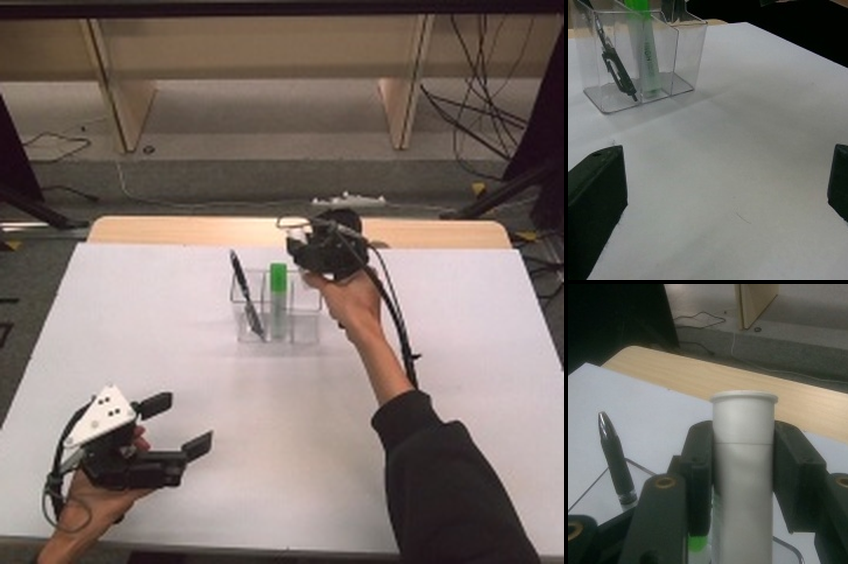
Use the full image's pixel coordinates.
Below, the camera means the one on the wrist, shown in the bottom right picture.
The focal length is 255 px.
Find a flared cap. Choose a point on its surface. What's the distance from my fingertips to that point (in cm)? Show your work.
Where the fingertips would meet: pixel (739, 438), depth ≈ 11.2 cm
Flared cap: pixel (743, 422), depth ≈ 7.5 cm
Ahead = object depth - fingertip depth = 7.5 - 11.2 = -3.7 cm
Right of the fingertips ≈ -0.2 cm
Down from the fingertips ≈ -0.7 cm
Total distance = √(ahead² + right² + down²) = √((-3.7)² + (-0.2)² + (-0.7)²) = 3.8 cm
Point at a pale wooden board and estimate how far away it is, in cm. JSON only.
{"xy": [846, 407], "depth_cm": 32.7}
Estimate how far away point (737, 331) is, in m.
1.69
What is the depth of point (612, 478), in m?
0.16
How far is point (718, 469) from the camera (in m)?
0.08
